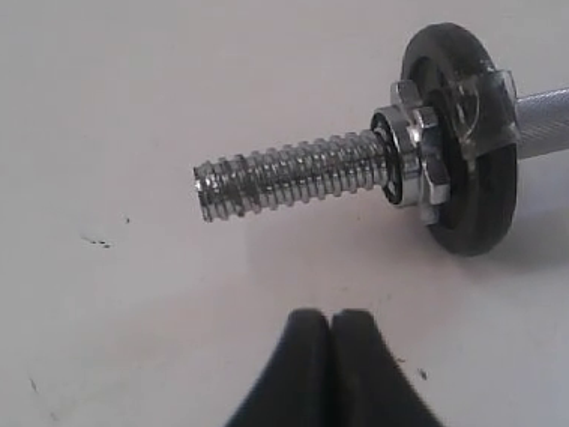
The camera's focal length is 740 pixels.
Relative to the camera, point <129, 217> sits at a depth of 33.6 centimeters.
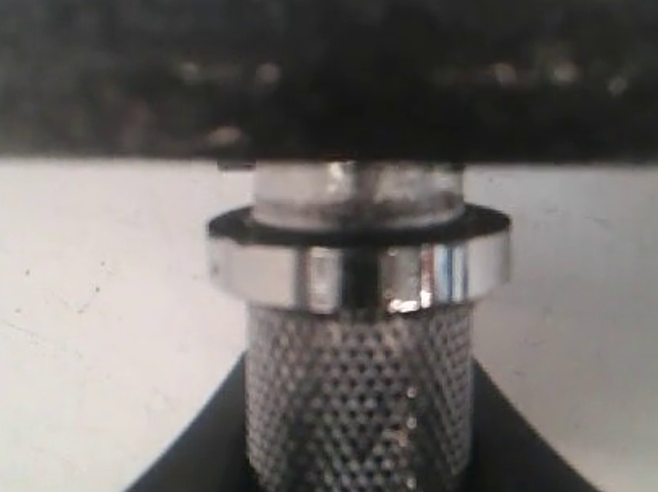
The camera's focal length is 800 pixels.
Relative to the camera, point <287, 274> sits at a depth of 7.6 centimeters.
